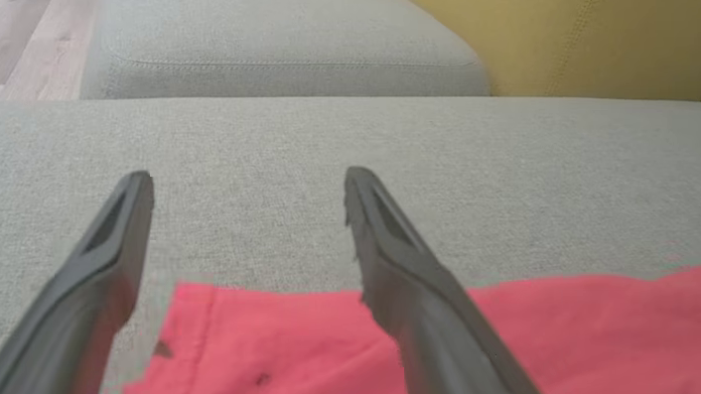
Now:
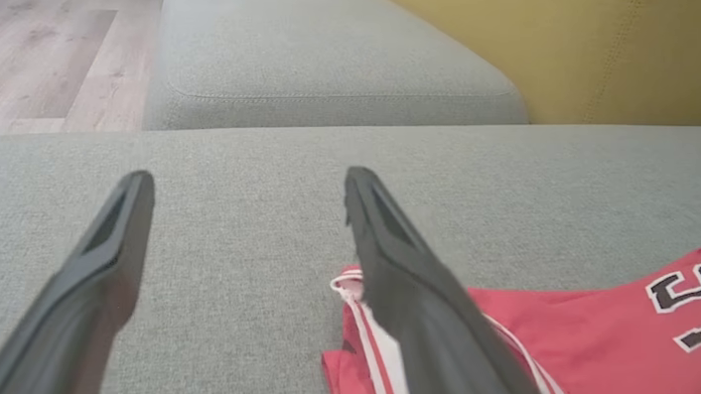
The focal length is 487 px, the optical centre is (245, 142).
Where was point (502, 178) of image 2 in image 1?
[469, 156]
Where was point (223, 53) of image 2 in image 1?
[170, 14]
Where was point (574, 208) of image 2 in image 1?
[546, 192]
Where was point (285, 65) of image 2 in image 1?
[237, 29]
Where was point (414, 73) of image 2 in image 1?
[375, 40]
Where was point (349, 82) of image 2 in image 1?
[305, 49]
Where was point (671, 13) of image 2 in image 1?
out of view
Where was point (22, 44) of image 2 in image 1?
out of view
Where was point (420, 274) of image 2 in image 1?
on the gripper
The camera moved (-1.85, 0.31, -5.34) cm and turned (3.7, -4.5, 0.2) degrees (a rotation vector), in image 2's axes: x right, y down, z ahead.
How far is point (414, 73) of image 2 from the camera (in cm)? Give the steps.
Match in image 1: (375, 40)
Lens distortion: small
Corrected for the turn = (375, 40) rotated by (-3.7, 4.5, -0.2) degrees = (415, 70)
Parallax in y = 70 - 73 = -3 px, too small to triangulate
Depth ≈ 70.9 cm
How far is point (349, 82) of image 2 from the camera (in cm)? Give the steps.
Match in image 1: (305, 49)
Lens distortion: small
Corrected for the turn = (305, 49) rotated by (-3.7, 4.5, -0.2) degrees = (343, 80)
Parallax in x = 343 - 349 = -6 px, too small to triangulate
Depth ≈ 67.8 cm
